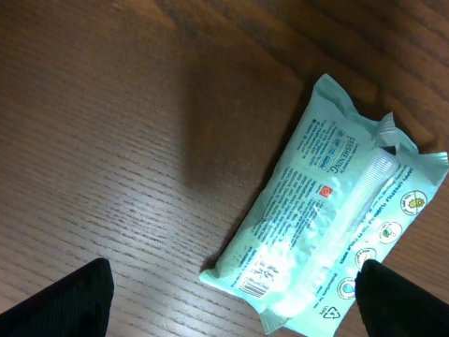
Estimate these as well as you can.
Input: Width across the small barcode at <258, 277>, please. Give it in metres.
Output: My estimate is 0.016 metres.
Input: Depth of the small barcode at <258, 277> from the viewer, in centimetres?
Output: Roughly 16.1 centimetres from the viewpoint.
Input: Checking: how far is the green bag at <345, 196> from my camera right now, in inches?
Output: Looks like 5.9 inches.
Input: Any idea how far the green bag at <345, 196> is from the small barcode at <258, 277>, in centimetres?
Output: Looks like 6.2 centimetres.
